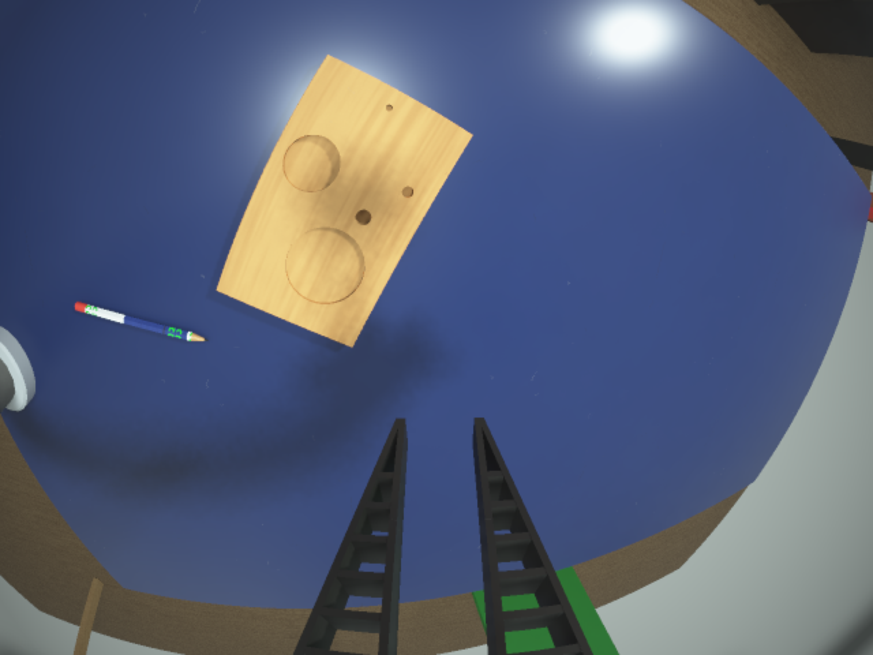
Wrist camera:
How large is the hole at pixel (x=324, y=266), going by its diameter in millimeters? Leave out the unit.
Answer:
53
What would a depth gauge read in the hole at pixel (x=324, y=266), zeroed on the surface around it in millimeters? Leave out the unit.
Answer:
3
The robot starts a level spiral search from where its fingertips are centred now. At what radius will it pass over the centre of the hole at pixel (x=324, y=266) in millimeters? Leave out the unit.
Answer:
51
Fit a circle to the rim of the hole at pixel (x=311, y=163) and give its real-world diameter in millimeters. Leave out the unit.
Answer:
36
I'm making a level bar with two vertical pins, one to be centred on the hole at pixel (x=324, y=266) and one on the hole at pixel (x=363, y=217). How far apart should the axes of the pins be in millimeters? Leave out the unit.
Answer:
41
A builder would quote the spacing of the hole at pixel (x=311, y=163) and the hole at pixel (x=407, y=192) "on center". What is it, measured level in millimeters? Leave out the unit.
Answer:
64
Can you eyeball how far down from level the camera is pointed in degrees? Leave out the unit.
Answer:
61
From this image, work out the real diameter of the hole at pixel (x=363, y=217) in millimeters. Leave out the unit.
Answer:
10
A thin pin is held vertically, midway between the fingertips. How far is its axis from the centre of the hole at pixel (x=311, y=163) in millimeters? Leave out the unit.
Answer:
105
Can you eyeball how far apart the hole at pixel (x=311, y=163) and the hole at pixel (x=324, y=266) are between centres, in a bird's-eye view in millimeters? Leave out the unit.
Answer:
68
